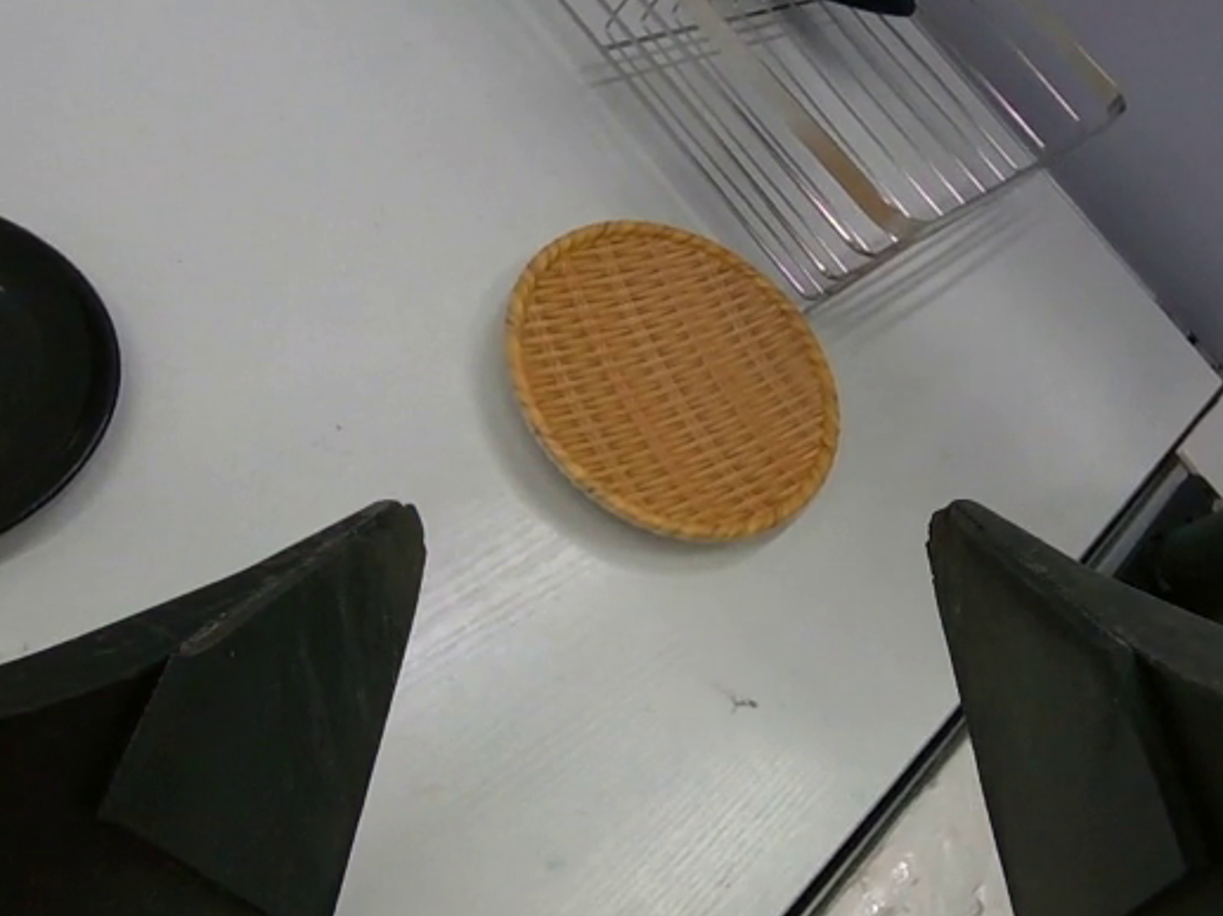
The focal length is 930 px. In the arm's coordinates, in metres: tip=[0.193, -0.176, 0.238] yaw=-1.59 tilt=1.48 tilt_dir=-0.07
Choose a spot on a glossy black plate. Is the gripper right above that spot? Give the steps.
Glossy black plate: at (34, 360)
Where the gripper would land: (406, 780)
Offset right in the picture ≈ -0.155 m
Offset up in the picture ≈ 0.128 m
Picture right, in the arm's axes = (cos(yaw), sin(yaw)) = (cos(-1.59), sin(-1.59)) = (-0.019, -1.000)
Picture up, in the arm's axes = (-sin(yaw), cos(yaw)) = (1.000, -0.019)
Move = offset right × picture right + offset up × picture up = -0.155 × (-0.019, -1.000) + 0.128 × (1.000, -0.019) = (0.131, 0.153) m
Target = tip + move = (0.193, -0.176) + (0.131, 0.153) = (0.324, -0.023) m
Length of the move = √(0.131² + 0.153²) = 0.201 m
Lined up (within 0.02 m)? 0.201 ≥ 0.02, so no
